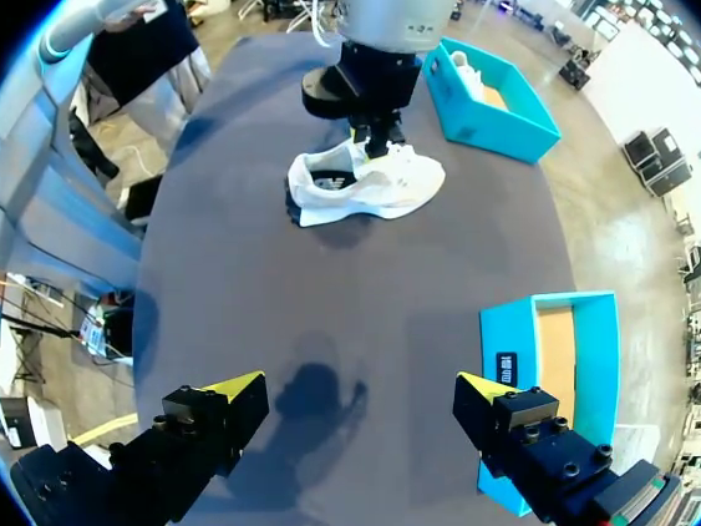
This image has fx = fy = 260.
**Question:** How far does the camera sit from the shoe at pixel (370, 181) in centimeters?
**Answer:** 37.7

**Question:** Work out whether the point at (572, 332) or the point at (298, 431) is the more distant one.
**Answer:** point at (572, 332)

**Question:** Guess how far the point at (279, 487) is from the lens. Answer in centimeters.
**Answer:** 30.3

**Question:** how much farther is the point at (247, 70) compared to the point at (414, 451)
Answer in centimeters.
**Answer:** 23.8

**Question:** Checking: how far is the point at (414, 451) from the shoe at pixel (370, 181) in centimeters?
**Answer:** 44.3

